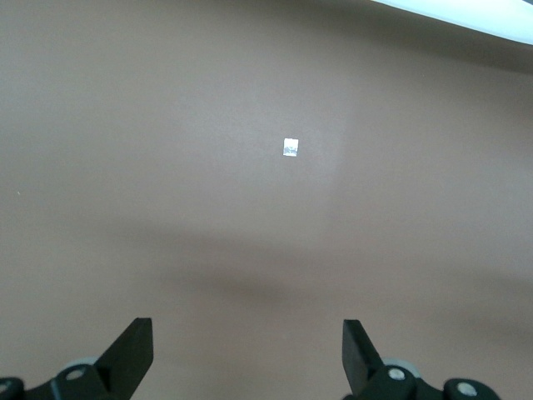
how much do we shift the wrist sideways to center the fingers on the small white tag
(Unit: cm) A rough figure will do. Digits only. Use signs: + is left. -5
Where is the small white tag vertically relative to where my hand is pointing, in the wrist camera image, in cm? A rough figure will do. Digits only. Positive means up. 13
How far forward of the tool tip is the small white tag, along the tool axis, in cm? A rough figure will do. Digits only. 42
